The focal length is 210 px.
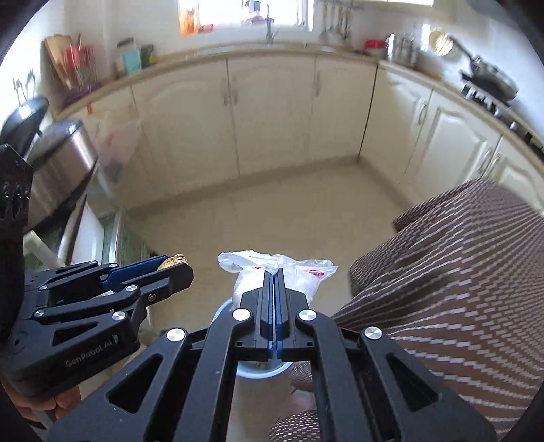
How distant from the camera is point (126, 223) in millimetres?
693

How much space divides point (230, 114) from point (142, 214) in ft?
2.535

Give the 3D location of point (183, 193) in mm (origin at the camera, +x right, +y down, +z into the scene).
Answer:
(-506, -162, 1121)

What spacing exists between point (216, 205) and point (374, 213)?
0.905 metres

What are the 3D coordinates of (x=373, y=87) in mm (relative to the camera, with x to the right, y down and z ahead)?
(620, -821, 982)

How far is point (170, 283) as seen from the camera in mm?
114

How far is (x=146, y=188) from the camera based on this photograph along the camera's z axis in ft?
3.256

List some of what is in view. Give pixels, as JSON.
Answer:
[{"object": "white plastic bag", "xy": [272, 269]}, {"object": "steel appliance", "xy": [58, 163]}]

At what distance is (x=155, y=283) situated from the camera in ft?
0.355

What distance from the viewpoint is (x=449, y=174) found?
719 mm

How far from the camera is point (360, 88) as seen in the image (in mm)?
970

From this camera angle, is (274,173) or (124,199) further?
(274,173)

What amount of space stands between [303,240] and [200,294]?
21.02 inches

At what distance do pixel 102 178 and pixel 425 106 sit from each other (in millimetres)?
1423

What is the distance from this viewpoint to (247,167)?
3.772 feet

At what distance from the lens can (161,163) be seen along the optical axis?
0.932 m

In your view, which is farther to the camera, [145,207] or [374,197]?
[374,197]

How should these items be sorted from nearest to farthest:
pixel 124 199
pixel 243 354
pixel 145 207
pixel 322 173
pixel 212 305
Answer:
1. pixel 243 354
2. pixel 212 305
3. pixel 124 199
4. pixel 145 207
5. pixel 322 173
